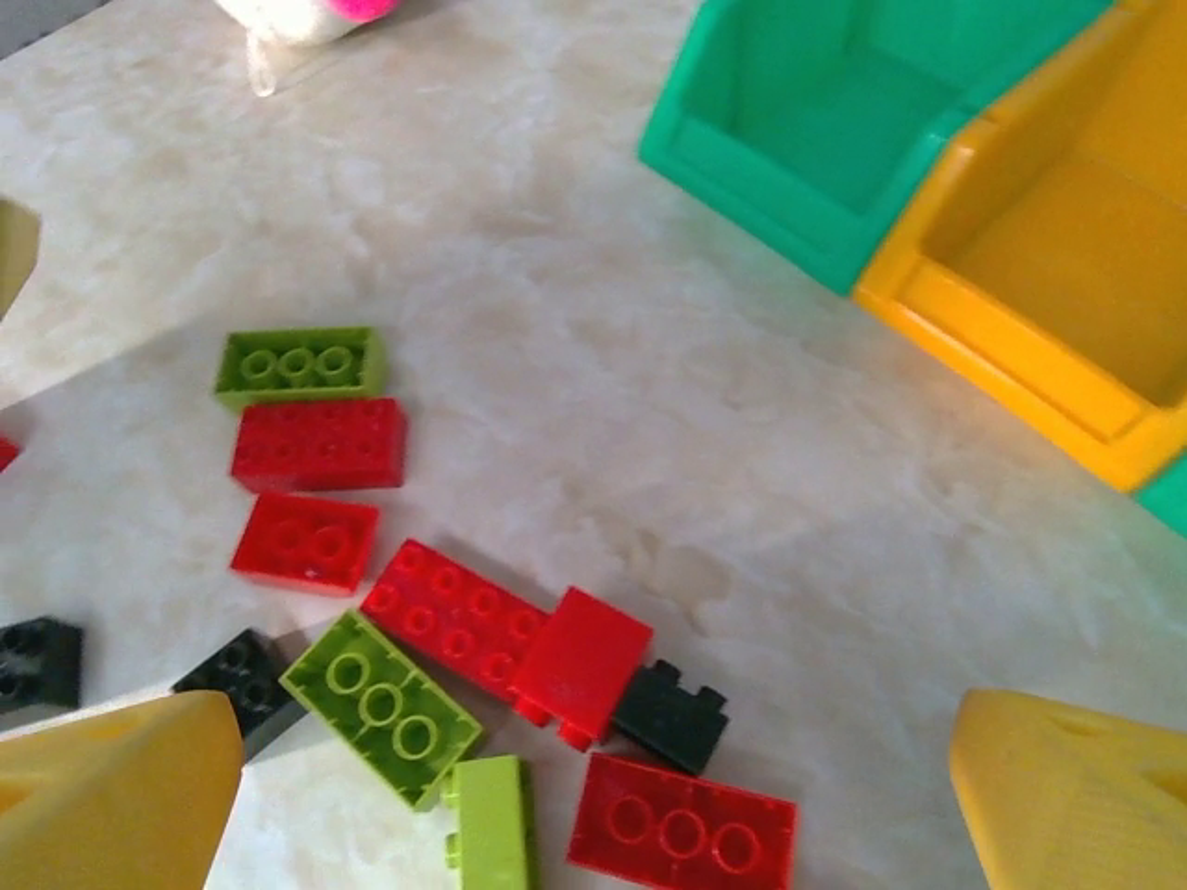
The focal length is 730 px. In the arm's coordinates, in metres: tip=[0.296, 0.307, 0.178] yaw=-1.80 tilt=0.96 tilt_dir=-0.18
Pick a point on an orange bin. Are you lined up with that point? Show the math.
Orange bin: at (1032, 267)
Spot straight below the gripper: (630, 801)
Offset right in the picture ≈ 0.184 m
Offset up in the picture ≈ 0.212 m
Picture right, in the arm's axes = (cos(yaw), sin(yaw)) = (cos(-1.80), sin(-1.80)) = (-0.227, -0.974)
Picture up, in the arm's axes = (-sin(yaw), cos(yaw)) = (0.974, -0.227)
Move = offset right · picture right + offset up · picture up = 0.184 · (-0.227, -0.974) + 0.212 · (0.974, -0.227) = (0.165, -0.227) m
Goal = tip + move = (0.296, 0.307) + (0.165, -0.227) = (0.461, 0.080) m
Distance to move = √(0.165² + (-0.227)²) = 0.281 m
Lined up (within 0.02 m)? 0.281 ≥ 0.02, so no
